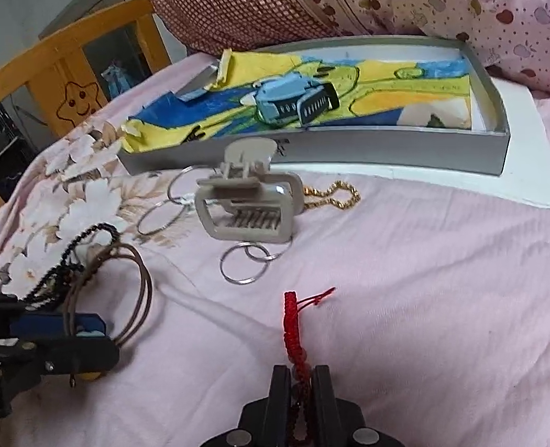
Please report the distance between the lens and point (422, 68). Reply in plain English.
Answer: The distance from the camera to point (422, 68) comes out to 0.329 m.
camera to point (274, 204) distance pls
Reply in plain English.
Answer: Point (274, 204) has a depth from the camera of 0.181 m.
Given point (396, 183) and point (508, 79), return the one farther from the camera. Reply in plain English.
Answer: Depth comparison of point (396, 183) and point (508, 79): the farther is point (508, 79).
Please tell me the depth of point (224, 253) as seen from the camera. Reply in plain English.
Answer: Relative to the camera, point (224, 253) sits at a depth of 0.191 m.
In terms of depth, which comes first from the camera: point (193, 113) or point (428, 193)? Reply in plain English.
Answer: When point (193, 113) and point (428, 193) are compared by distance to the camera, the closer is point (428, 193).
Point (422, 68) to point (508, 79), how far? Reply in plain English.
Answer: Point (508, 79) lies at a distance from point (422, 68) of about 0.110 m.
